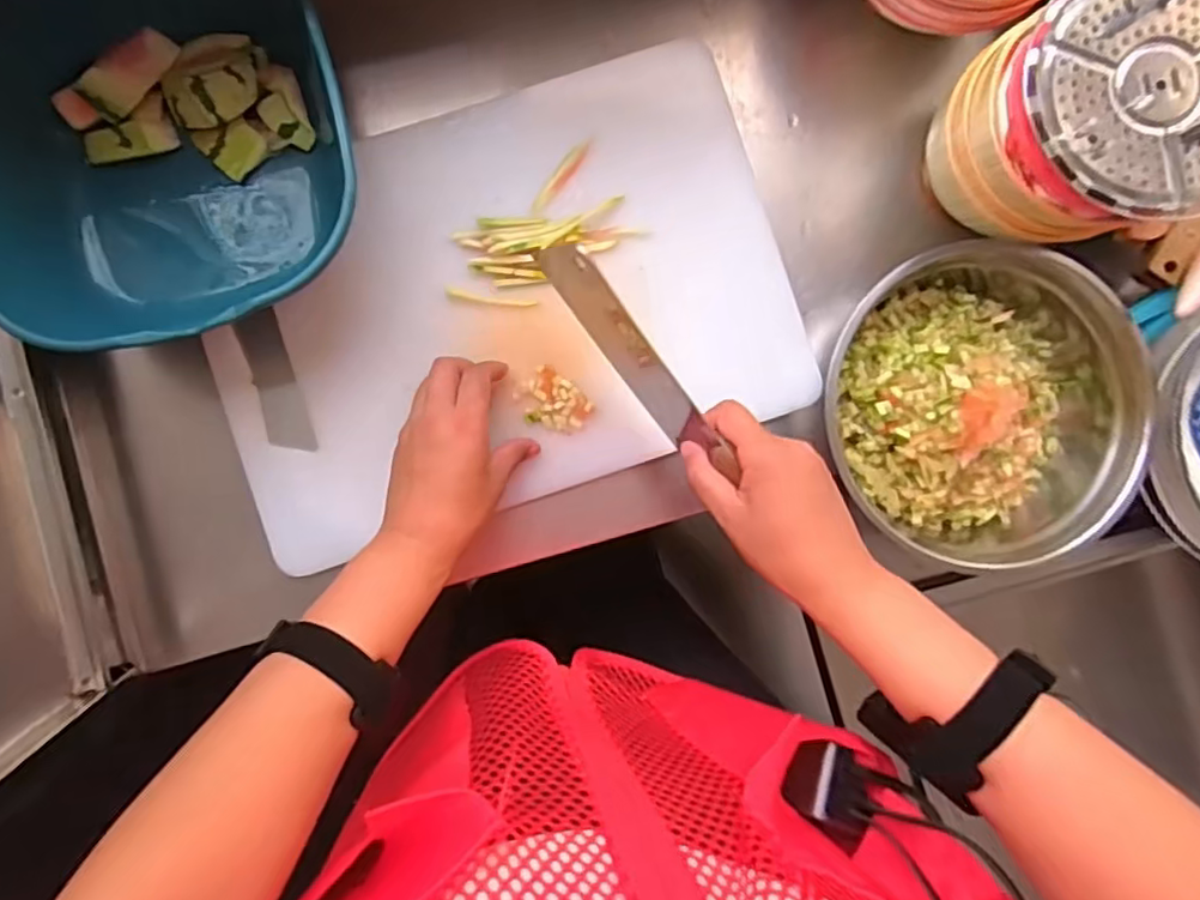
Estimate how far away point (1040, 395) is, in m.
0.469
